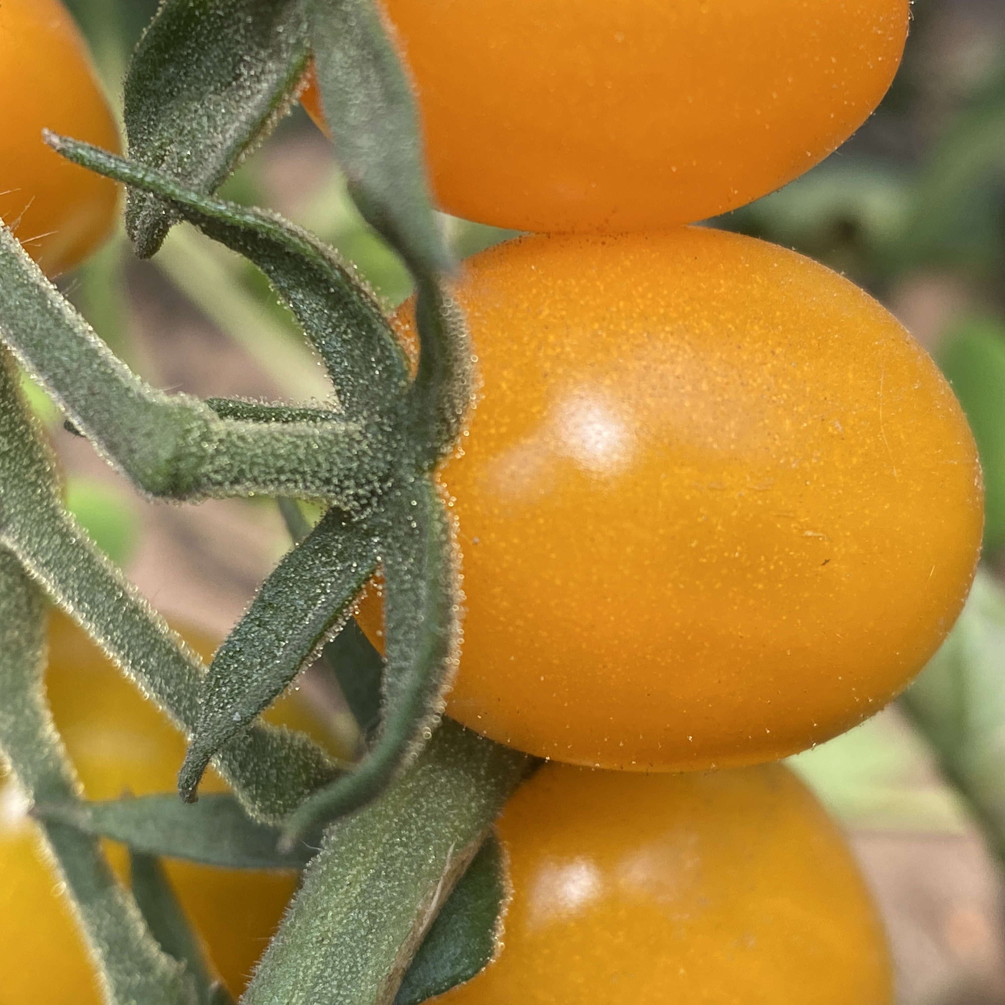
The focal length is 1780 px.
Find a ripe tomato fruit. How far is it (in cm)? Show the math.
Position in the image: (696, 503)
Edge pixels: (640, 237), (751, 760)
Apparent size = √((751 - 640)² + (760 - 237)²) = 535 px
True size ≈ 2.6 cm
Distance = focal length · true size / apparent size = 1780 · 2.6 / 535 = 8.7 cm
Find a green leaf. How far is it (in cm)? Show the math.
Position in the image: (404, 649)
Edge pixels: (359, 806), (434, 487)
Apparent size = √((434 - 359)² + (806 - 487)²) = 328 px
True size ≈ 1.4 cm
Distance = focal length · true size / apparent size = 1780 · 1.4 / 328 = 7.6 cm
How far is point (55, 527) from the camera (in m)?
0.092
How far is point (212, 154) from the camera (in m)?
0.084
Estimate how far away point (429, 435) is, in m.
0.081
